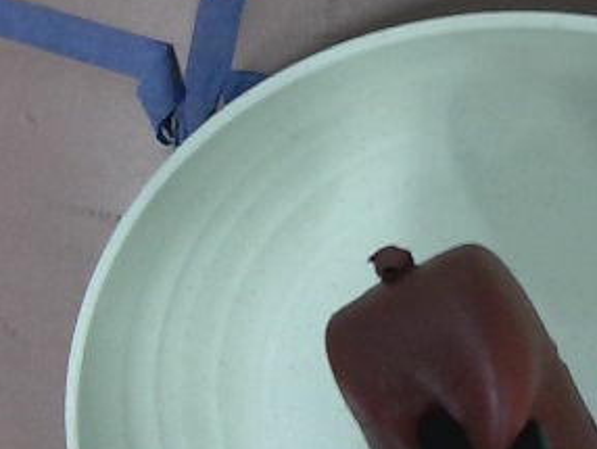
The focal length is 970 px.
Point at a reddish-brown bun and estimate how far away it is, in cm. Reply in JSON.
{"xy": [451, 368], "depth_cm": 15.2}
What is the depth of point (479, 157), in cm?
21.3
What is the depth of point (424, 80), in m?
0.202
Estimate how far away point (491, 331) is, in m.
0.153
